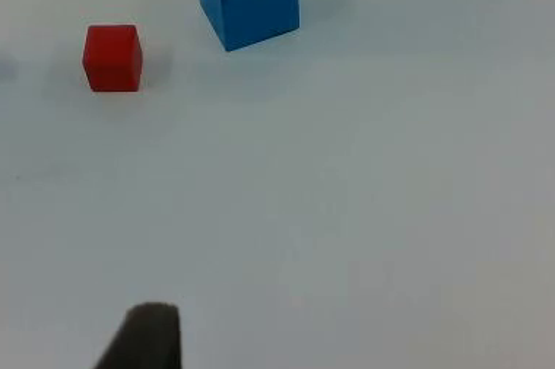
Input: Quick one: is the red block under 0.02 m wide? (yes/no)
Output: no
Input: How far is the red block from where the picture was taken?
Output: 0.517 m
